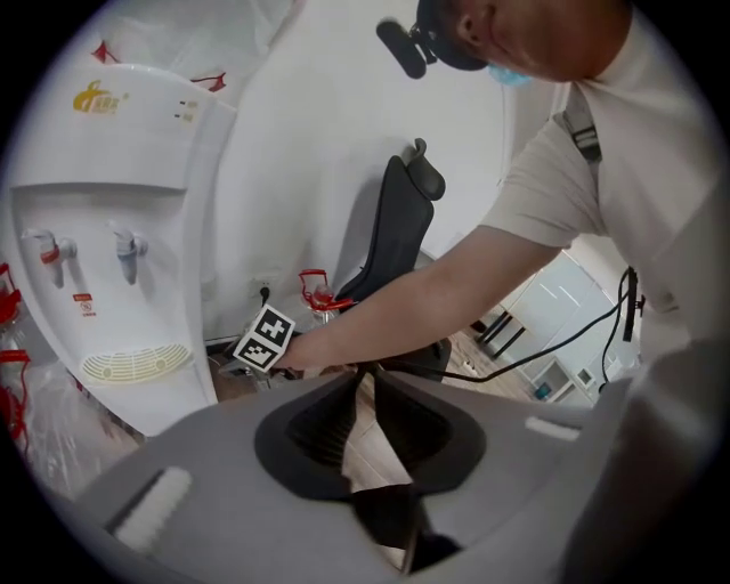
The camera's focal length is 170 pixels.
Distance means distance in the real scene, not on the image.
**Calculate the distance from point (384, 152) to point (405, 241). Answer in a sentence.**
It comes to 39.0 centimetres.

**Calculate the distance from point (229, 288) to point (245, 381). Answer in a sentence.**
It comes to 40.9 centimetres.

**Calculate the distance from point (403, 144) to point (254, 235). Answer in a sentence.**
It comes to 66.4 centimetres.

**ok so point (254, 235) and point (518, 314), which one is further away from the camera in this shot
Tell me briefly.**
Looks like point (518, 314).

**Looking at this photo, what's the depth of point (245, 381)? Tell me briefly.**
Roughly 59.5 centimetres.

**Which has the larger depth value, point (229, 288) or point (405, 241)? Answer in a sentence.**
That's point (405, 241).

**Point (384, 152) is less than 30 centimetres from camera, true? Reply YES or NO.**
NO.

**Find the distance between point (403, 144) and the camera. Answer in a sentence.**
Its depth is about 57.2 centimetres.

